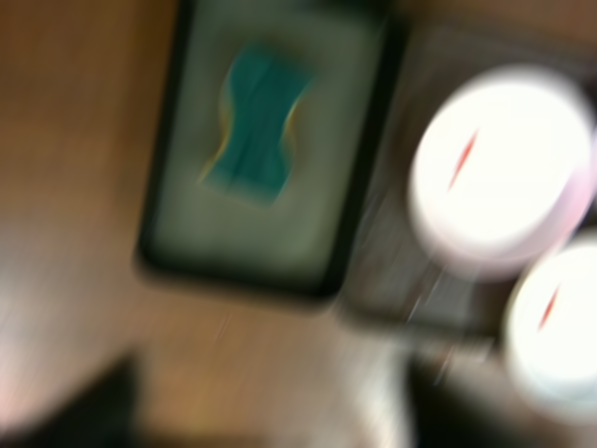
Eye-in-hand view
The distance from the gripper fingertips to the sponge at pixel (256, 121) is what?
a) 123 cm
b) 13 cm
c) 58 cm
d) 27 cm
d)

